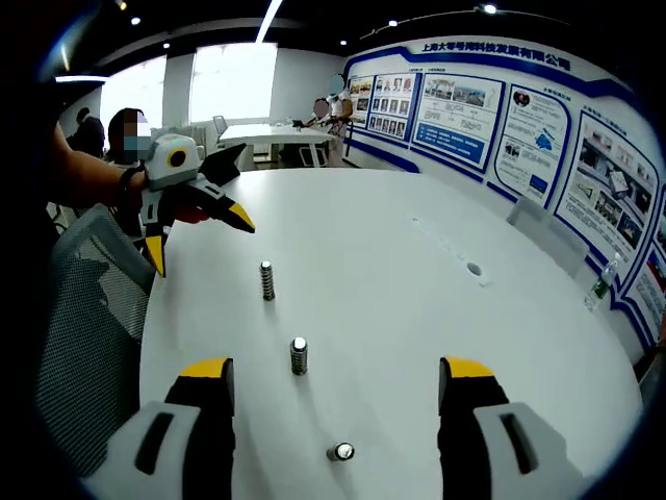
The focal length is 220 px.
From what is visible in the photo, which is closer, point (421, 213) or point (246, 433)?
point (246, 433)

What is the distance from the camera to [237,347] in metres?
0.216

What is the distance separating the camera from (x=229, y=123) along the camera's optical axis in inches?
129.14

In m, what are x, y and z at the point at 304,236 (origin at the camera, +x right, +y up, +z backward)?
(-0.062, 0.040, -0.413)

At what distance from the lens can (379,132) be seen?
9.967 ft

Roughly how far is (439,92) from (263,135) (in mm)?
2045

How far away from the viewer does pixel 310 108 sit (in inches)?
147.96

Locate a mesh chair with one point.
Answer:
[90, 332]

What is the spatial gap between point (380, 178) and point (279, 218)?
1.731 ft

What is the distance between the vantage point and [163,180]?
7.81 inches

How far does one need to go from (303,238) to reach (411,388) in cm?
31.2

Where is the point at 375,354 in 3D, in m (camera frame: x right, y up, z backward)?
(0.044, -0.112, -0.235)

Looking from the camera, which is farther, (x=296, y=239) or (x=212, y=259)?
(x=296, y=239)

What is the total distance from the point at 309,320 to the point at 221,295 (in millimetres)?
129

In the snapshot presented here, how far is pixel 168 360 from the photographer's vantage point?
0.176m

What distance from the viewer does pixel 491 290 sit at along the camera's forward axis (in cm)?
35.6

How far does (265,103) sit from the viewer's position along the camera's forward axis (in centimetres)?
334.8

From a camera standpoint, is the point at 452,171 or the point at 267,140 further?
the point at 452,171
